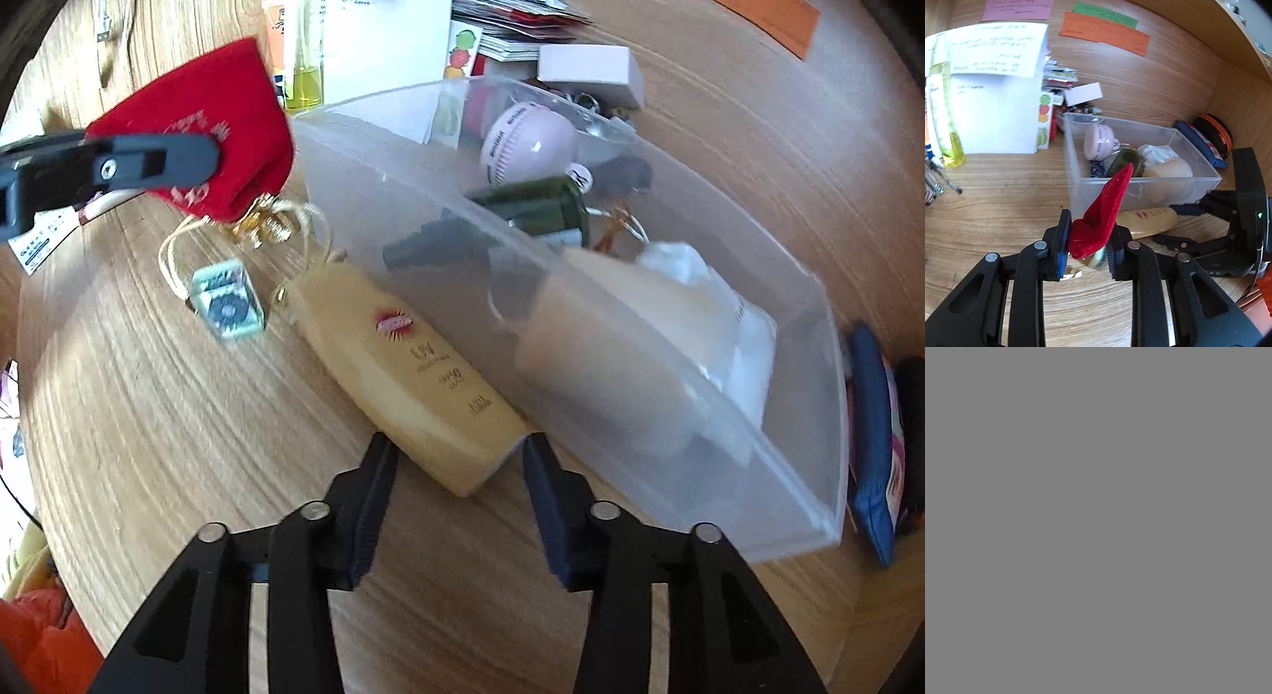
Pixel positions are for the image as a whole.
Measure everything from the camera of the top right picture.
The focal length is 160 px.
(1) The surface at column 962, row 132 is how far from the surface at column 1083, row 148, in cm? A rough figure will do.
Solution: roughly 23 centimeters
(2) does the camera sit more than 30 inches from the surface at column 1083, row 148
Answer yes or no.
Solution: no
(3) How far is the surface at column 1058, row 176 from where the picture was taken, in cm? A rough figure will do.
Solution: I'd say 25 centimeters.
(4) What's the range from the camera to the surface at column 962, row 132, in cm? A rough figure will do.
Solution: 20 centimeters or so.
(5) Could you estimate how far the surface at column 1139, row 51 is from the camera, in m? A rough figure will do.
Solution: I'd say 0.30 meters.
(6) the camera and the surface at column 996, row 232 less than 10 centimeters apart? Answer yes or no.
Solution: no
